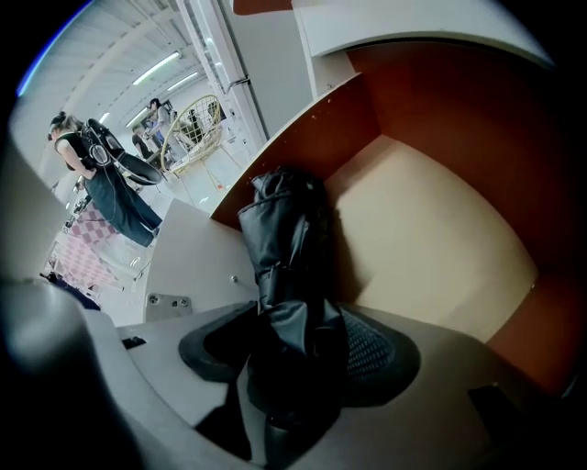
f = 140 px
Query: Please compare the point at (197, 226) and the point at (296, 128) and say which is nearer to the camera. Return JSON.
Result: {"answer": "point at (296, 128)"}
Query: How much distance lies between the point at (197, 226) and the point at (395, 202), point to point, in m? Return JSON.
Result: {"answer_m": 0.232}
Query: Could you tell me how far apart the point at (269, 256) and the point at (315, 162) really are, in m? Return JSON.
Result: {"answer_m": 0.136}
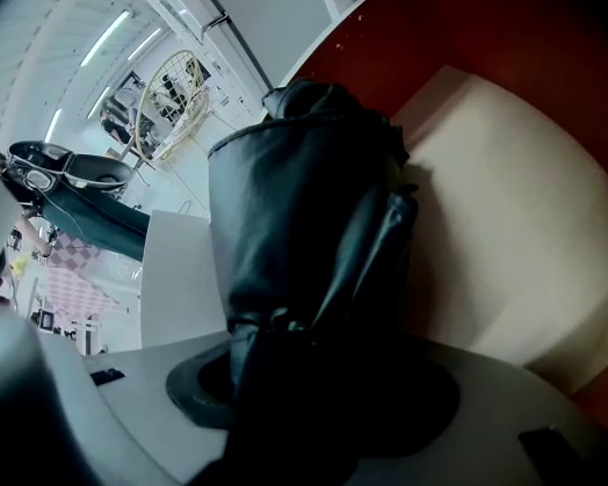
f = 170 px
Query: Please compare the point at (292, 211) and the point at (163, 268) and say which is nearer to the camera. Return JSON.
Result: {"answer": "point at (292, 211)"}
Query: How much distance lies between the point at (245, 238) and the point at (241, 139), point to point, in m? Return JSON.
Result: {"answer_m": 0.052}
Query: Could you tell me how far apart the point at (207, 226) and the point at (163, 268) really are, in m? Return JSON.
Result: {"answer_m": 0.058}
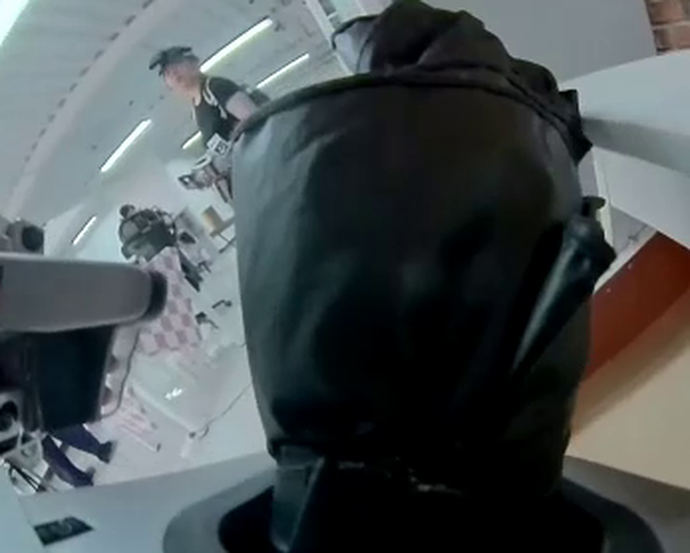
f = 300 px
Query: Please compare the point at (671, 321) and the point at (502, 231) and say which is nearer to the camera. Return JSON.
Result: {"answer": "point at (502, 231)"}
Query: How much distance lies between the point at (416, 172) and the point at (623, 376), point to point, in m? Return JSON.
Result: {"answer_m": 0.285}
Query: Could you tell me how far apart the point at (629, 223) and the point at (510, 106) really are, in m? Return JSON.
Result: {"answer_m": 0.200}
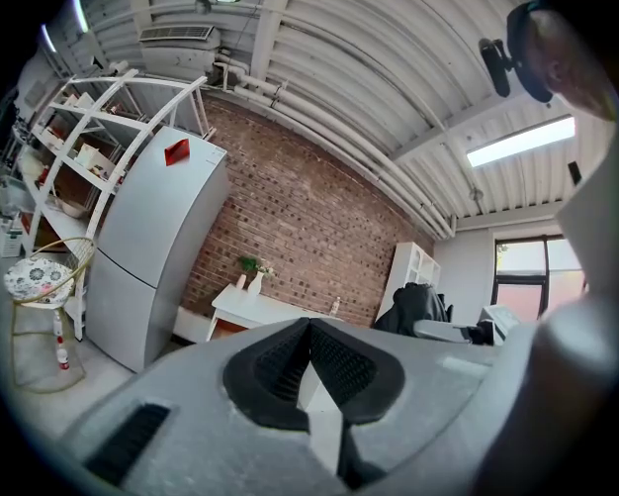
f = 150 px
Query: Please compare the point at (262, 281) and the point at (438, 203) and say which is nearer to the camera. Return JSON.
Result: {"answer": "point at (262, 281)"}
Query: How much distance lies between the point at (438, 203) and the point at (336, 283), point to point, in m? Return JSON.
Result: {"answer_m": 2.379}
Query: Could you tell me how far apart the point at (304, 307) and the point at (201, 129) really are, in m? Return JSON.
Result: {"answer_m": 2.096}
